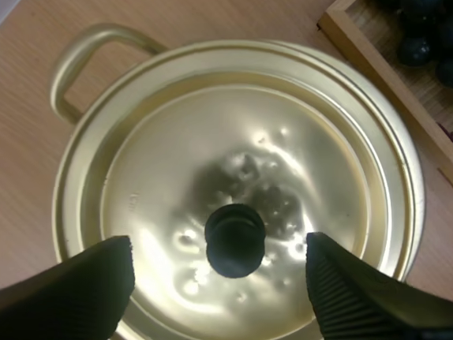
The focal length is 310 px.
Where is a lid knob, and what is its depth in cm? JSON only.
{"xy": [235, 233], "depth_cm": 12.2}
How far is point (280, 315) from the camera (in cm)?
15.9
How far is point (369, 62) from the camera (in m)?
0.182
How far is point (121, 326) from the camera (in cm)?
15.2
